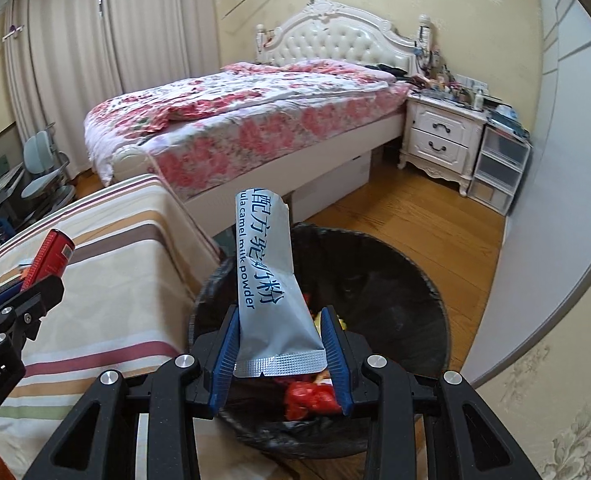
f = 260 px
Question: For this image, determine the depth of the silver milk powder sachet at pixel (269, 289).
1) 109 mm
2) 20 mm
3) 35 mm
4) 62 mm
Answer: 1)

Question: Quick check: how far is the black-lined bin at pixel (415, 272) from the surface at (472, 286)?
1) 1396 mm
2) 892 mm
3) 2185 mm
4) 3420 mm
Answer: 2)

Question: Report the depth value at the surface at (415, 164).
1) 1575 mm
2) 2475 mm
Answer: 1)

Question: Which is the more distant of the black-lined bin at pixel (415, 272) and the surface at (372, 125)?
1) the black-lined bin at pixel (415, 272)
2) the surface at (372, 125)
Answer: 2)

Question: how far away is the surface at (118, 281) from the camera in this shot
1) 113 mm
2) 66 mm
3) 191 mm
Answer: 3)

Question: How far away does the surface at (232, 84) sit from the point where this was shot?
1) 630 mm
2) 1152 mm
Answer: 2)

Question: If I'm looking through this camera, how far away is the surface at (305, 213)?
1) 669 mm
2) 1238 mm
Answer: 2)

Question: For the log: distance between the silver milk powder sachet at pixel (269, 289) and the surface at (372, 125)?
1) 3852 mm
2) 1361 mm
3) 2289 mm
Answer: 2)

